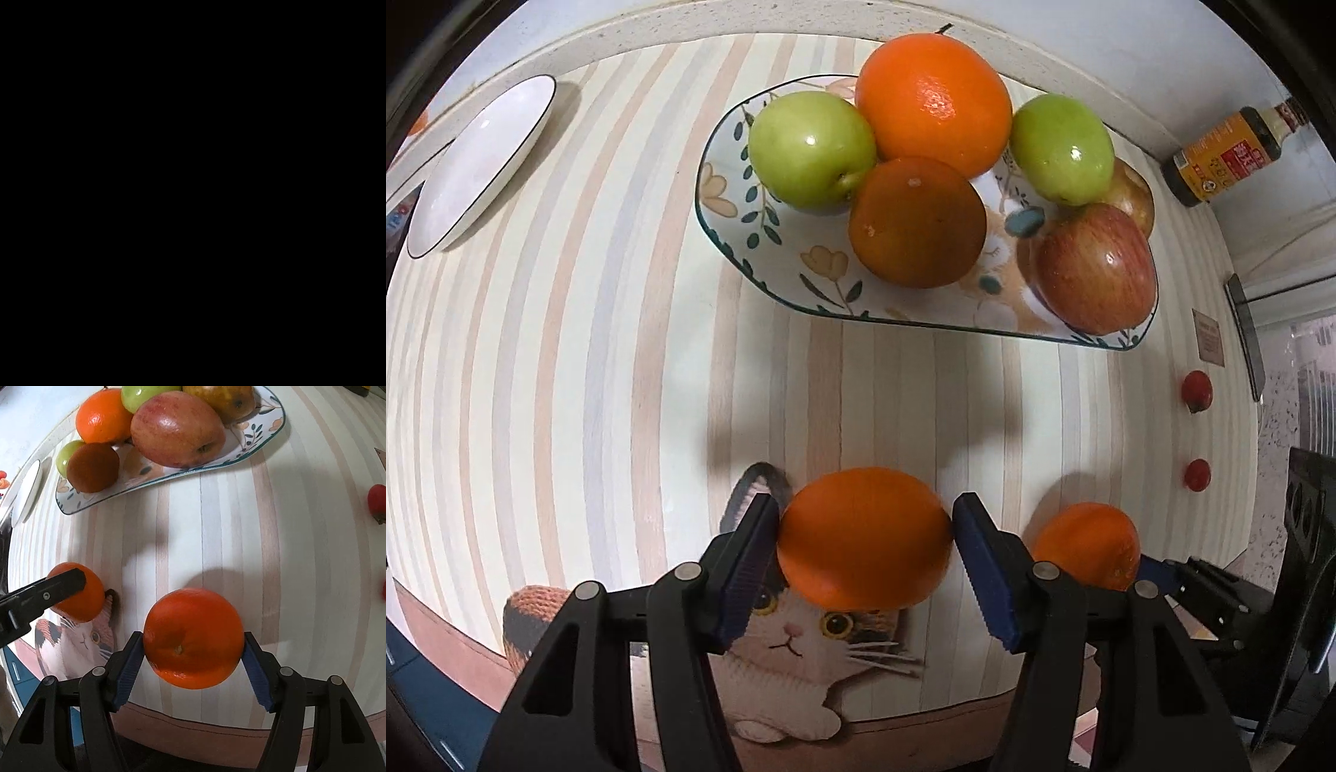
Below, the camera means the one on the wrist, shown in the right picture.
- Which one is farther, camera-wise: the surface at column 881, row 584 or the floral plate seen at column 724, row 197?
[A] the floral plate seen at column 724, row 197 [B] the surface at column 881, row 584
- A
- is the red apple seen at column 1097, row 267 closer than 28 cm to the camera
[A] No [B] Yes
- B
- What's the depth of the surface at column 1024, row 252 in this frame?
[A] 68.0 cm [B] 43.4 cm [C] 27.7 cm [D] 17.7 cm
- D
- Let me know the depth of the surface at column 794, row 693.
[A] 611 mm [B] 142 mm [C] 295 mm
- B
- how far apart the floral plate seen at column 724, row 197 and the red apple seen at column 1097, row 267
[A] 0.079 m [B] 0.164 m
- B
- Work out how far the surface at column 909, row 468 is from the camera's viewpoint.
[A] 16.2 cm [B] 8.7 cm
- A
